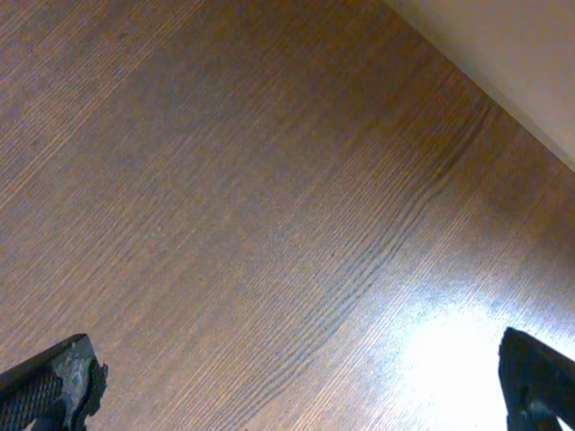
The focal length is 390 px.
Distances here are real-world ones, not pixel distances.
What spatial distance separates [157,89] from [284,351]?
0.248m

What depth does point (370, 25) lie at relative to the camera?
36.8cm

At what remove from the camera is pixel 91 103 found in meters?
0.323

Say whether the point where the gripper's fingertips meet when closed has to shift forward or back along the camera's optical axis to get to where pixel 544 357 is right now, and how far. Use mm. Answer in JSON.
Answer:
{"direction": "back", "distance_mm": 19}

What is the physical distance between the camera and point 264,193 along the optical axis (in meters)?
0.336

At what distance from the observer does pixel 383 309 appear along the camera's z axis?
1.117 feet

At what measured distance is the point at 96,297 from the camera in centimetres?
30.8

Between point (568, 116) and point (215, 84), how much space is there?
1.025 feet

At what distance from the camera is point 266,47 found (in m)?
0.351

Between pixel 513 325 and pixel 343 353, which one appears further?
pixel 513 325

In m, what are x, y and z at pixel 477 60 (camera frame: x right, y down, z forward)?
(0.177, -0.145, 0.361)

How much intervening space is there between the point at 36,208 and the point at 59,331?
0.099 m

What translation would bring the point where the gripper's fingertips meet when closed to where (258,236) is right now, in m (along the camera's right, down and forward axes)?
(-0.023, -0.017, 0.236)

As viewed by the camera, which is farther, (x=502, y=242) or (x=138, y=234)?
(x=502, y=242)

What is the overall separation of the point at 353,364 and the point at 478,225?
171 mm

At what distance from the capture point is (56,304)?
0.303m

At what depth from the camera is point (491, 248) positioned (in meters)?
0.361

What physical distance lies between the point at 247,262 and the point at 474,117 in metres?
0.256

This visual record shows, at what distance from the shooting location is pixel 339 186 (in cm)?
34.6

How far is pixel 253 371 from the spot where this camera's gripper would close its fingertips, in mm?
245

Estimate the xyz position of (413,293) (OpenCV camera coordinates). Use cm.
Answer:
(11.2, 6.9, 34.6)

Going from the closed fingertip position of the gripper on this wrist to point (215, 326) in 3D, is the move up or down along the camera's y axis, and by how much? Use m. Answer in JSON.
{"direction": "down", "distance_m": 0.056}

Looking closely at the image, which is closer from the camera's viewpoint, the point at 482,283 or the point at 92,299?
the point at 92,299

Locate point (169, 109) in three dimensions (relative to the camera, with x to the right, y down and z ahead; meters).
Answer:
(-0.101, -0.091, 0.332)

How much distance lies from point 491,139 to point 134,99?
33.0 cm
